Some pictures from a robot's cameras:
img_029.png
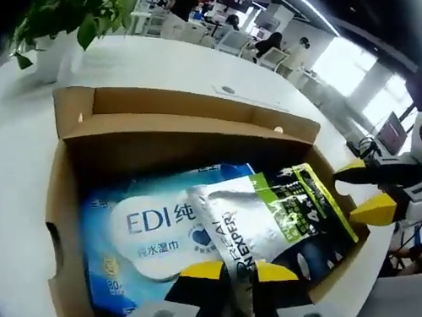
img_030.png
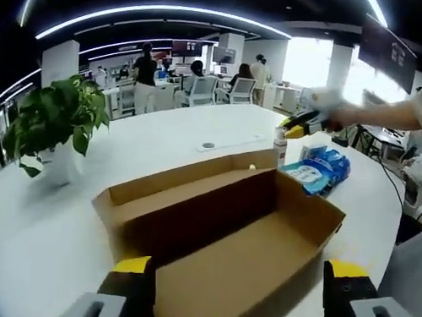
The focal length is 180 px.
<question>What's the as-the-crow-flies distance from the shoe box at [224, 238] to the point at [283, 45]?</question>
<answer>5818mm</answer>
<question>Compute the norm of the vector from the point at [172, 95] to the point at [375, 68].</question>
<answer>2787mm</answer>
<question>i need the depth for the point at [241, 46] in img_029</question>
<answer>2284mm</answer>
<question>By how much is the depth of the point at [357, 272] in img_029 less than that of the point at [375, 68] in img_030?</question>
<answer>439mm</answer>
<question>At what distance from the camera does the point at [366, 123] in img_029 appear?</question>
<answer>2955mm</answer>
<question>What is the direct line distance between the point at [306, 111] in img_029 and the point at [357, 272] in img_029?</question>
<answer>685mm</answer>
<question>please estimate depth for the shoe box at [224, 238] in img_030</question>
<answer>273mm</answer>
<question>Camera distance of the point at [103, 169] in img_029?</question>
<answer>128mm</answer>
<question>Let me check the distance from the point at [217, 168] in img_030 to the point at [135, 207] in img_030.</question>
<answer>223mm</answer>
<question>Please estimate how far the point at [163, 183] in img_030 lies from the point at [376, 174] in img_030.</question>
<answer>758mm</answer>
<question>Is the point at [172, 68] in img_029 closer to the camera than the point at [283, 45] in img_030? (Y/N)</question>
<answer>Y</answer>
